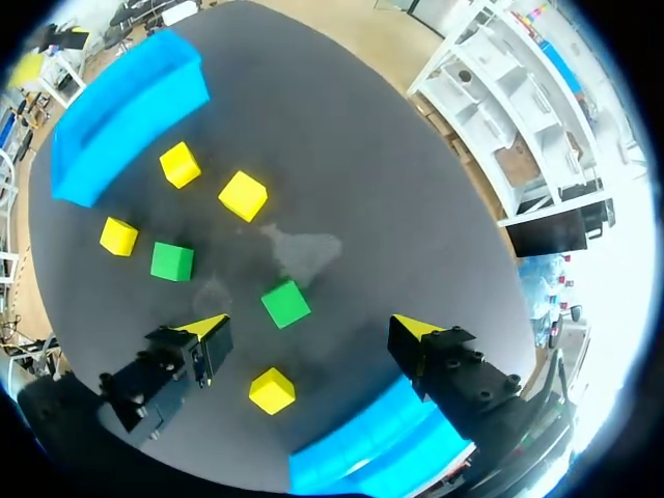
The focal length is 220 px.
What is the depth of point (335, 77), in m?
0.23
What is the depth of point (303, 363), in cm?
18.5
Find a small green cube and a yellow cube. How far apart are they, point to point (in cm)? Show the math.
Small green cube: at (286, 306), depth ≈ 16.3 cm
Yellow cube: at (243, 196), depth ≈ 17.0 cm
Offset in the image plane ≈ 9.5 cm
Depth offset = 17.0 - 16.3 = 0.7 cm
Total distance = √(offset in the image plane² + depth offset²) = √(9.5² + 0.7²) = 9.5 cm
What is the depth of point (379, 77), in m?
0.24
